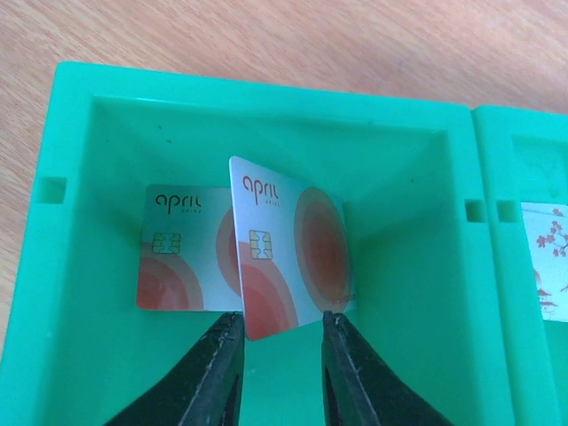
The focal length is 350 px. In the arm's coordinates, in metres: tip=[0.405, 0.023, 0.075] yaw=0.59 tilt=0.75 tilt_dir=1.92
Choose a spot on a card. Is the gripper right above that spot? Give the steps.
Card: at (295, 266)
Going straight down, the gripper lands at: (281, 332)
Offset right in the image ≈ 0.008 m
Offset up in the image ≈ 0.020 m
Image right, in the arm's axes = (cos(yaw), sin(yaw)) = (cos(0.59), sin(0.59)) = (0.831, 0.556)
Image up, in the arm's axes = (-sin(yaw), cos(yaw)) = (-0.556, 0.831)
Move = offset right × image right + offset up × image up = 0.008 × (0.831, 0.556) + 0.020 × (-0.556, 0.831) = (-0.004, 0.021) m
Goal = tip + move = (0.405, 0.023) + (-0.004, 0.021) = (0.401, 0.044) m
Distance to move = √((-0.004)² + 0.021²) = 0.021 m
Lined up (within 0.02 m)? 0.021 ≥ 0.02, so no
